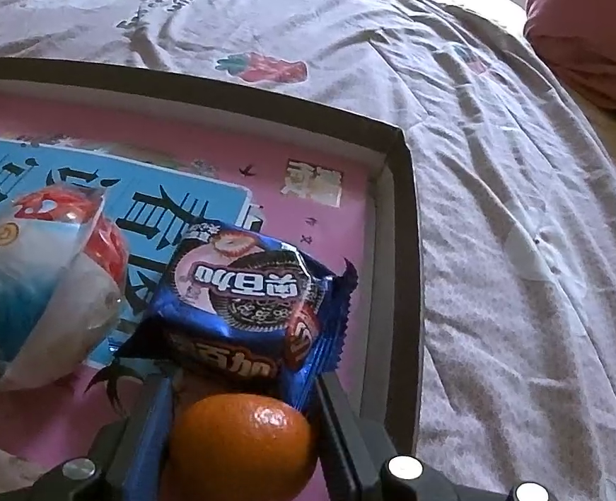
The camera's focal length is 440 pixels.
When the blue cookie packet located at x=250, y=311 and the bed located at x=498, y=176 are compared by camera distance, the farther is the bed.
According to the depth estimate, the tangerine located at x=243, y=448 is 0.089 meters from the camera.
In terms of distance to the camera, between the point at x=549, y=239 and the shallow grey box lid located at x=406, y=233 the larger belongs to the point at x=549, y=239.
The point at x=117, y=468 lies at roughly 0.069 meters from the camera.
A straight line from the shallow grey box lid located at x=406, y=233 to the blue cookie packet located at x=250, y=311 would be 0.084 meters long.
